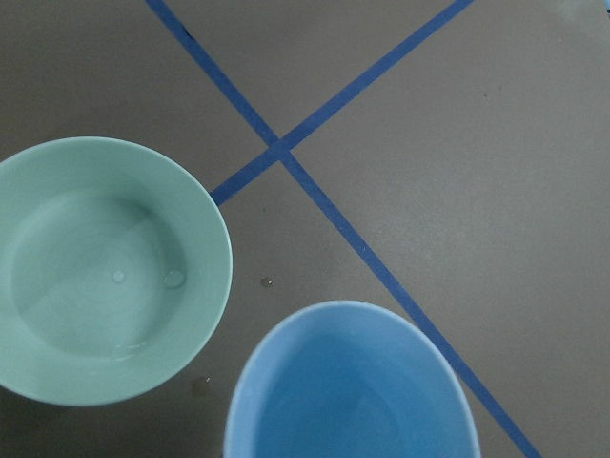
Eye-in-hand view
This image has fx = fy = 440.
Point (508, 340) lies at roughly 0.337 meters from the camera.
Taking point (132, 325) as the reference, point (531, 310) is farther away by 0.117 meters.
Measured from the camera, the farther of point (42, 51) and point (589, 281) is point (589, 281).
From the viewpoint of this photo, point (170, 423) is 0.238 meters away.
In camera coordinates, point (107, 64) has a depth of 0.235 meters.
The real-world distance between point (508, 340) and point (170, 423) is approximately 0.250 meters.
